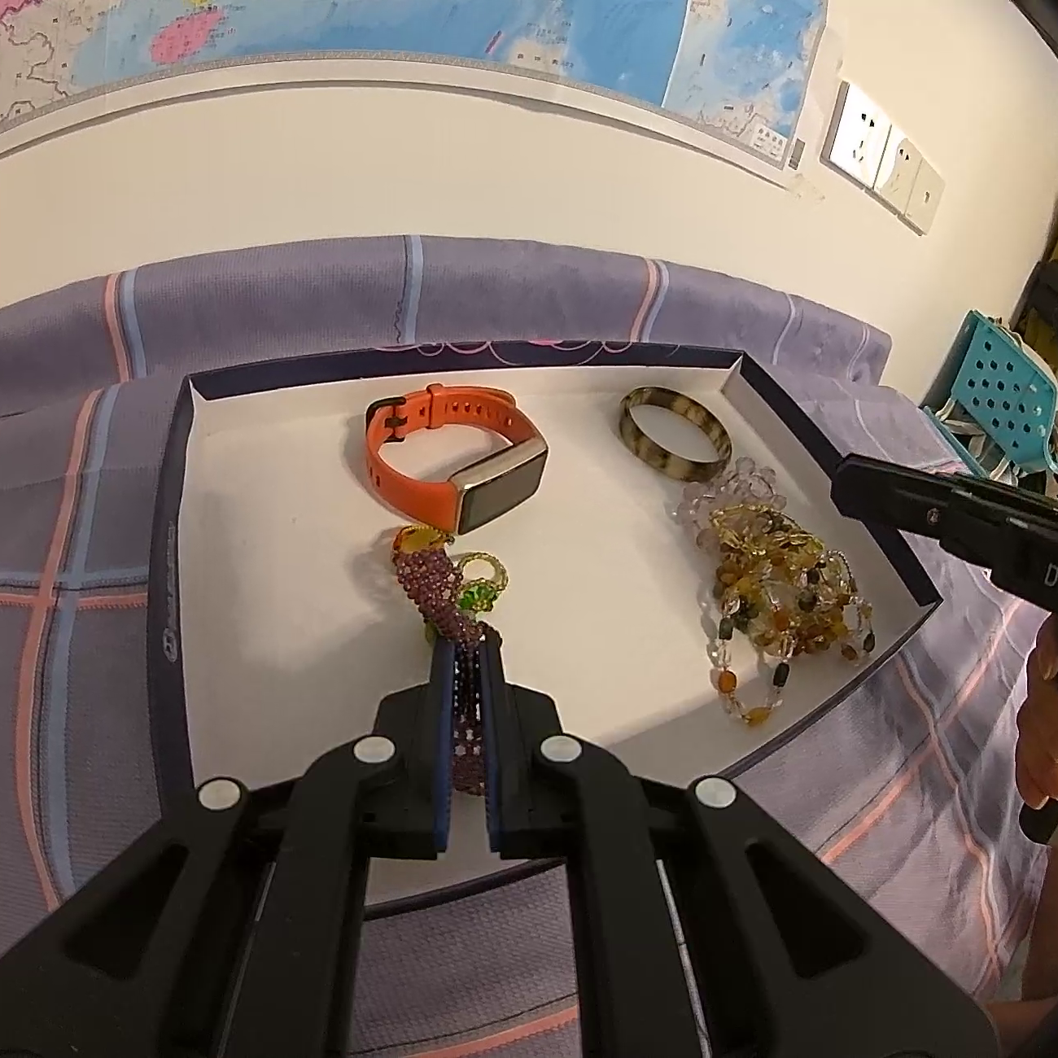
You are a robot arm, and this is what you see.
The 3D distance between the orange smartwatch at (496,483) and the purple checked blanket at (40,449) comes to 20.4 cm.
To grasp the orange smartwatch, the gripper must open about 6.6 cm.
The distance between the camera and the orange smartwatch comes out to 16.4 cm.
